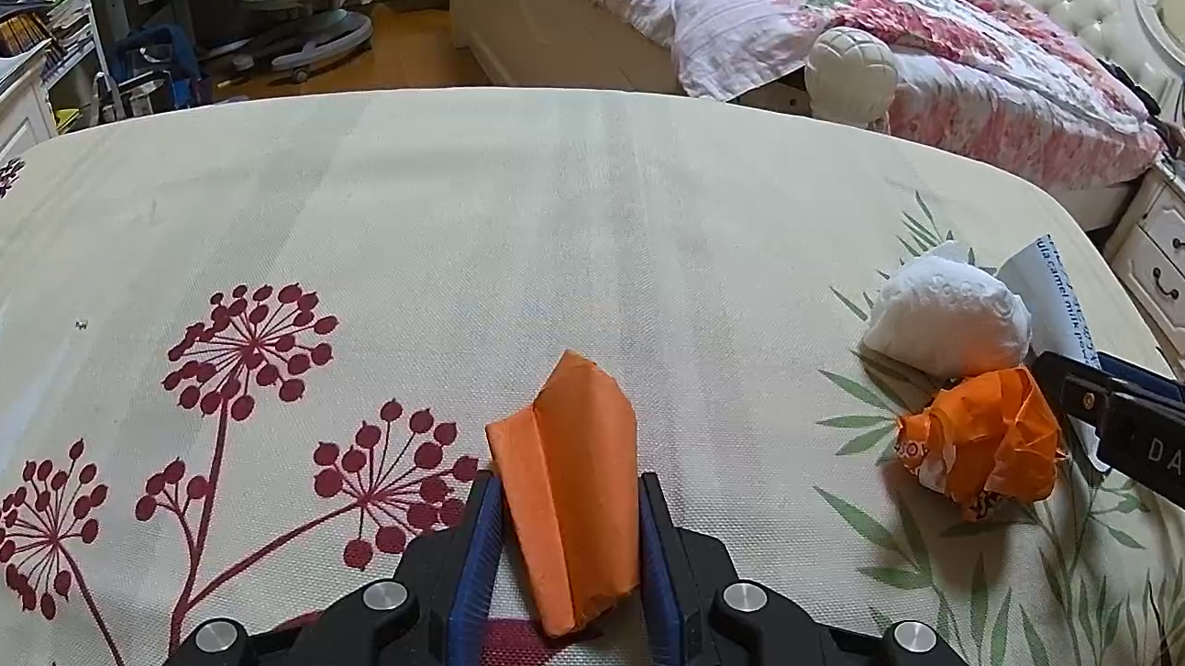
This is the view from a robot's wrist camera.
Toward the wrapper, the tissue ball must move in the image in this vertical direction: down.
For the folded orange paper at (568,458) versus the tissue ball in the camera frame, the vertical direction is down.
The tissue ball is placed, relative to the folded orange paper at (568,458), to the right in this shot.
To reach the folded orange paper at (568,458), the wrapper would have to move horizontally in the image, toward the left.
